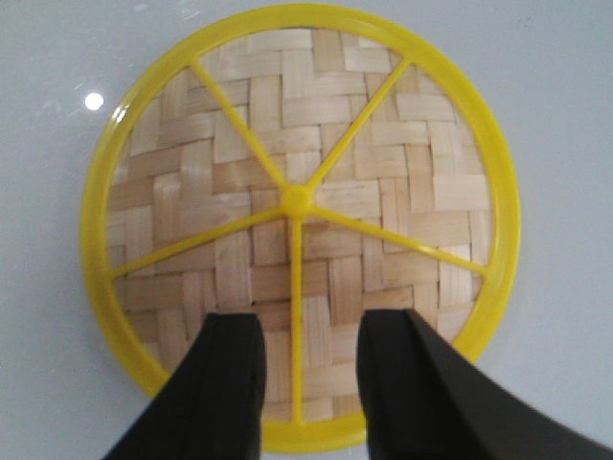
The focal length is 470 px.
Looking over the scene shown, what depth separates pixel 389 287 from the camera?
0.720ft

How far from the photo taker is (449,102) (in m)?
0.242

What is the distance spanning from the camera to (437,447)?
74 mm

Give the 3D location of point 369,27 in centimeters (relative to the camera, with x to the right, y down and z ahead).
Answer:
(3.5, -10.0, 24.9)

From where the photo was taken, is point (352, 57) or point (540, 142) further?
point (540, 142)

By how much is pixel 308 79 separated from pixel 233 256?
0.096 meters

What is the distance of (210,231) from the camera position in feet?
0.720

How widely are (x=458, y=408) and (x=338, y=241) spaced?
0.144m

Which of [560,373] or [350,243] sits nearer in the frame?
[350,243]

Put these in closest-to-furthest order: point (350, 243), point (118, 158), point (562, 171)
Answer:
1. point (350, 243)
2. point (118, 158)
3. point (562, 171)

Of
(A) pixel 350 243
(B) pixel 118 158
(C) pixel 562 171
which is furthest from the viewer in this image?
(C) pixel 562 171

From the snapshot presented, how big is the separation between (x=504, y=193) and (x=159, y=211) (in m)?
0.170

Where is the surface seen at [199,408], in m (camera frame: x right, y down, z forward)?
(-0.017, 0.031, 0.078)

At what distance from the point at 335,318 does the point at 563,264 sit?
132mm

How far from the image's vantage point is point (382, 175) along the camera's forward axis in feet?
0.734

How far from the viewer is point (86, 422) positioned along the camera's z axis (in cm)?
24.1

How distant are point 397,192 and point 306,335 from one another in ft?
0.260

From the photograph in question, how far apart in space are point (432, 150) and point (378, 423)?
6.69 inches

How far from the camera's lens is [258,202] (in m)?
0.217

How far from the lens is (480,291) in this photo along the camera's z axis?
0.229 metres

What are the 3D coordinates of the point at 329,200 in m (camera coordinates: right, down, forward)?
(0.012, -0.008, 0.218)

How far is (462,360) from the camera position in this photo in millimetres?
88

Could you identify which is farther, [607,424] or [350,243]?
[607,424]
